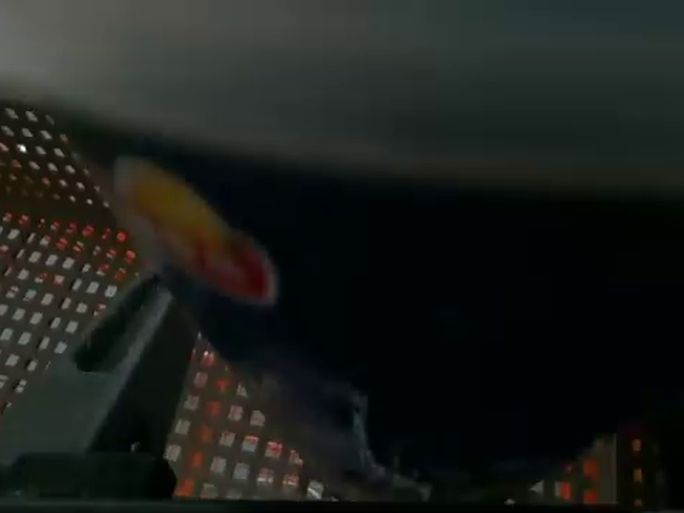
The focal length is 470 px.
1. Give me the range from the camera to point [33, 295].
It's roughly 249 mm from the lens.
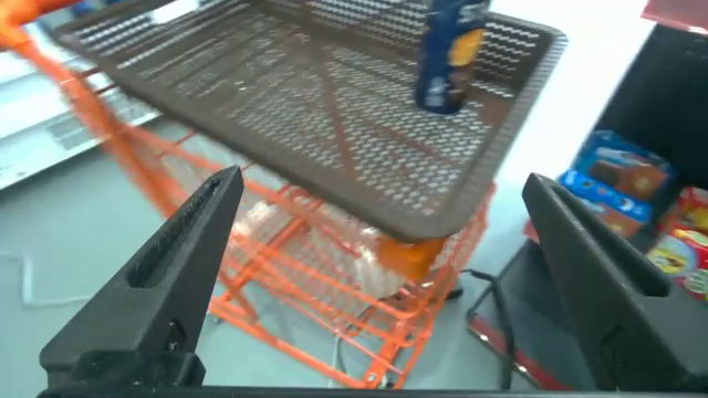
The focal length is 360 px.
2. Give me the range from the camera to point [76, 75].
It's roughly 392 mm from the lens.
